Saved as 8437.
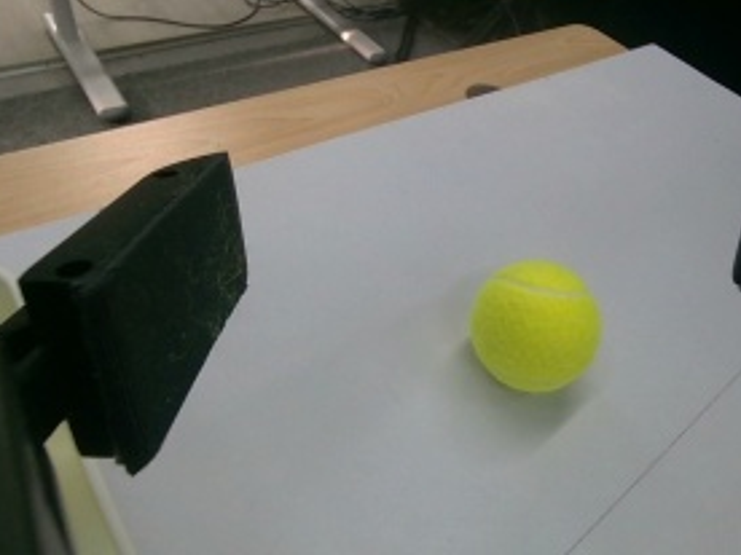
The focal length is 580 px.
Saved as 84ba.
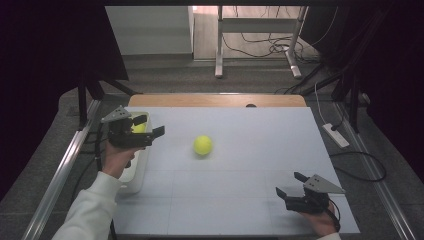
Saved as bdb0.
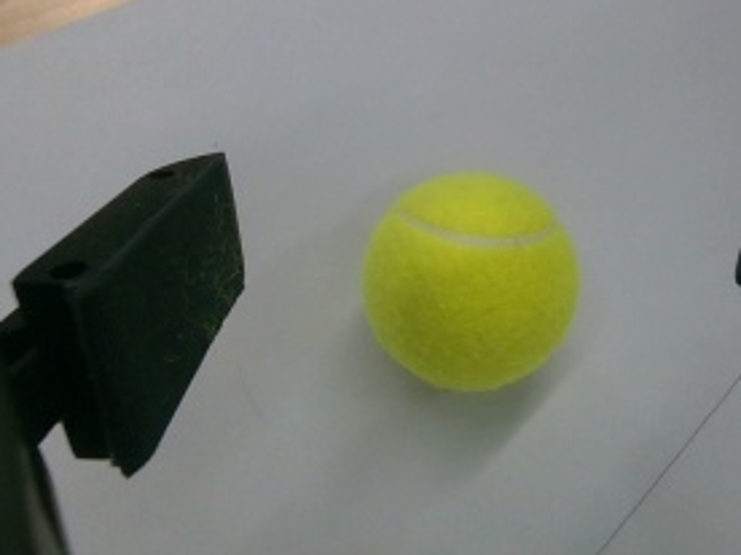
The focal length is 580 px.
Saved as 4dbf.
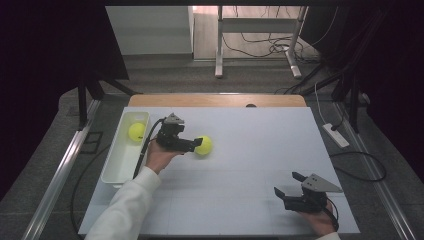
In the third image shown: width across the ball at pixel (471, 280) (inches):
2.4
